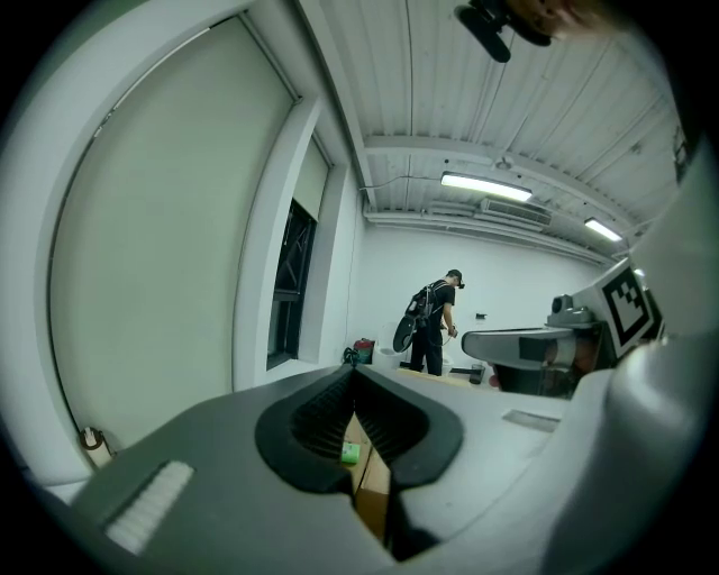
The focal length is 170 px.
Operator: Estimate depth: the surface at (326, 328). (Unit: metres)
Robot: It's about 1.681 metres away.
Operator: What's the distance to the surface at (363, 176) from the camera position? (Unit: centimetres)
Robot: The depth is 201.7 centimetres.
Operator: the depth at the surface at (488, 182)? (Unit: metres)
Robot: It's roughly 1.451 metres from the lens.
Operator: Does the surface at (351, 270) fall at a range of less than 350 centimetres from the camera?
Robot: Yes.
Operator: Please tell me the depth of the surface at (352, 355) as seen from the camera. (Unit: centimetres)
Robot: Roughly 261.3 centimetres.
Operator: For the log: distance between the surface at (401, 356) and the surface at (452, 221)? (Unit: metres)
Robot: They're about 2.296 metres apart.
